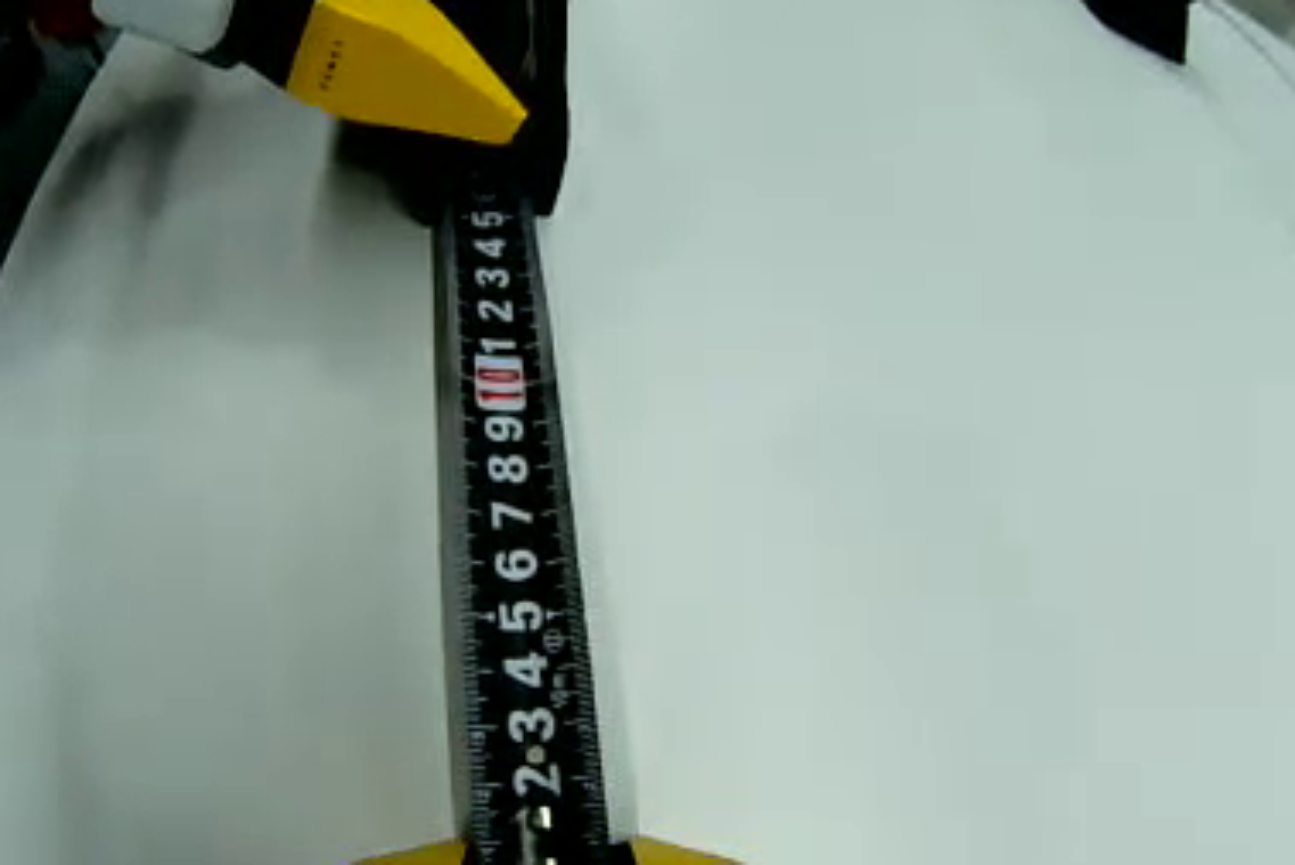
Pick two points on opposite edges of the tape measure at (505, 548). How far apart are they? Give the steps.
True span ≈ 2.2 cm
Edge pixels: (445, 555), (571, 541)
Span in the image = √((571 - 445)² + (555 - 541)²) = 127 px
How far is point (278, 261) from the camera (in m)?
0.18
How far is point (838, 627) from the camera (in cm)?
14.4
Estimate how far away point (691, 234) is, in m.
0.18
